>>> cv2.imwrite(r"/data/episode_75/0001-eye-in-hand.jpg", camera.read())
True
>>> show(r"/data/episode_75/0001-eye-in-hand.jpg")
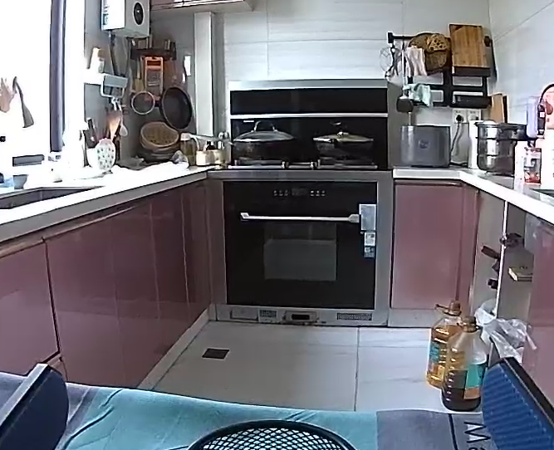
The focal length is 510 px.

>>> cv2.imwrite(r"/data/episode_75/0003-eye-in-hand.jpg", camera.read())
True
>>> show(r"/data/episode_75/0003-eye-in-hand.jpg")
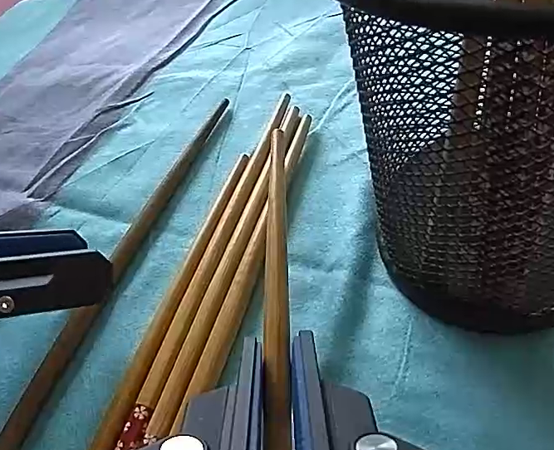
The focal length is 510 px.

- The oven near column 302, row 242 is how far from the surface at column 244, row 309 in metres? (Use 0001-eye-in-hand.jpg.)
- 0.46 meters
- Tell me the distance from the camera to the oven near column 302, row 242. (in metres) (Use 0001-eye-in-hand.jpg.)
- 2.44 meters
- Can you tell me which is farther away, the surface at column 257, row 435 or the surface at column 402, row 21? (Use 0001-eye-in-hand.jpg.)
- the surface at column 402, row 21
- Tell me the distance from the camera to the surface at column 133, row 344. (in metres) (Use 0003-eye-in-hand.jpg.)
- 0.16 meters
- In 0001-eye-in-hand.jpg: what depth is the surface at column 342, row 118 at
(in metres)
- 2.66 meters
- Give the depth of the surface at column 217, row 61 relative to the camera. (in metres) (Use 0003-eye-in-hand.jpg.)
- 0.26 meters
